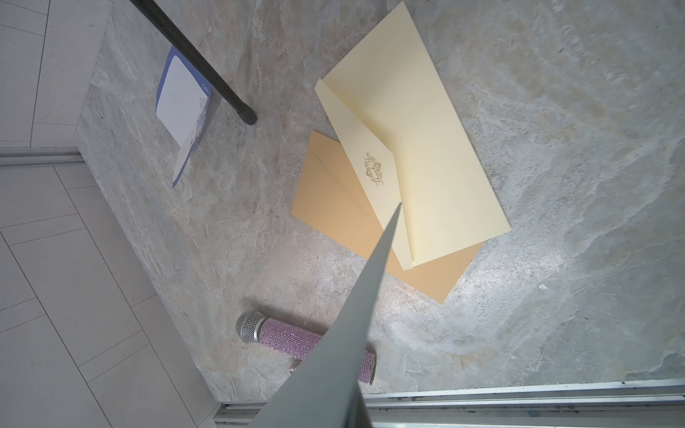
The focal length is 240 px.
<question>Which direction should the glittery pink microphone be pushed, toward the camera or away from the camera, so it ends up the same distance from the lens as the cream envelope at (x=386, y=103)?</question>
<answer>toward the camera</answer>
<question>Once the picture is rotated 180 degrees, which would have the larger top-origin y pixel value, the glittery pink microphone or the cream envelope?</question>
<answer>the cream envelope</answer>
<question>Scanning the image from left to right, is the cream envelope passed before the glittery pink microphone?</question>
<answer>no</answer>
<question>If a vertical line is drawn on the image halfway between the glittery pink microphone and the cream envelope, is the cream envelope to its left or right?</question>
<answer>right</answer>
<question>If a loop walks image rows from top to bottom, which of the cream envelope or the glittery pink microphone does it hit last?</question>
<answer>the glittery pink microphone</answer>
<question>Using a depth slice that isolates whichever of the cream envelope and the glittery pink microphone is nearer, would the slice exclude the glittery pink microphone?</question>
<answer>yes</answer>
